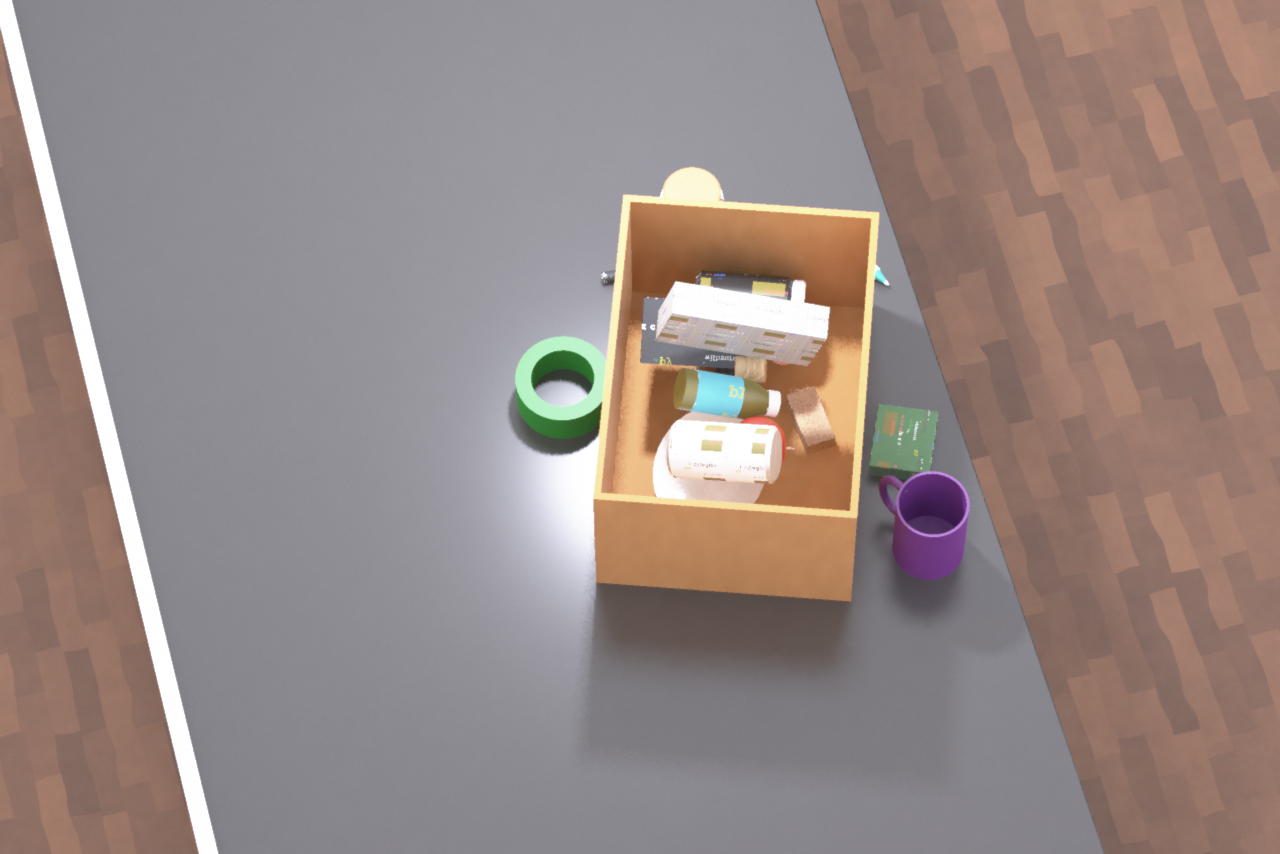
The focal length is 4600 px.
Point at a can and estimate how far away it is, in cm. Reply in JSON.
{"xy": [724, 452], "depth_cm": 524.2}
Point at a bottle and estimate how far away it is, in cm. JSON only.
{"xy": [723, 395], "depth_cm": 531.4}
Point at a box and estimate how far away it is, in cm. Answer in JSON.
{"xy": [810, 420], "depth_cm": 547.8}
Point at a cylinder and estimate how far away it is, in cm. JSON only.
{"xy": [751, 368], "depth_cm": 536.0}
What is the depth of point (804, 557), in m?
5.302
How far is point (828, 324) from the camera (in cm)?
556.3
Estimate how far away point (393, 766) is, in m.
5.304
